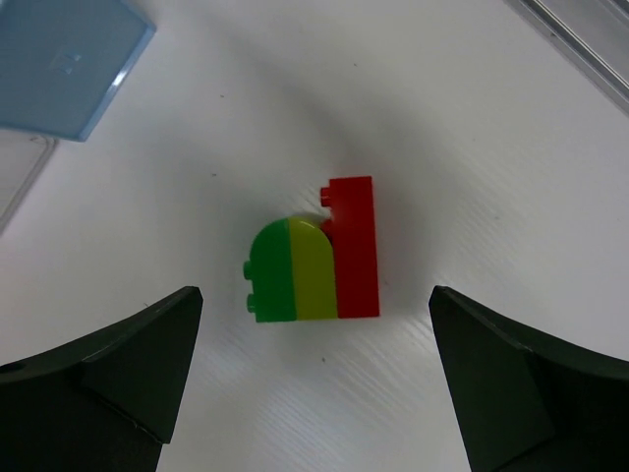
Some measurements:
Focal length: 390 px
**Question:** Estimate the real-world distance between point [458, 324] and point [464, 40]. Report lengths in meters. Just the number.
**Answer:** 0.145

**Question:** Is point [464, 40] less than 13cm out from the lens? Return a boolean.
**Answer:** False

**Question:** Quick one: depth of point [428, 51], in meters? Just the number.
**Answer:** 0.191

